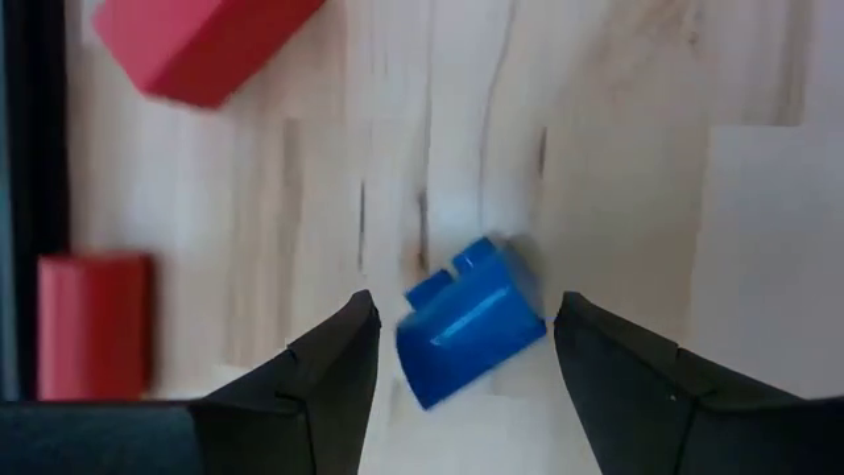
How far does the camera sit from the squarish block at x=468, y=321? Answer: Approx. 10.5 centimeters
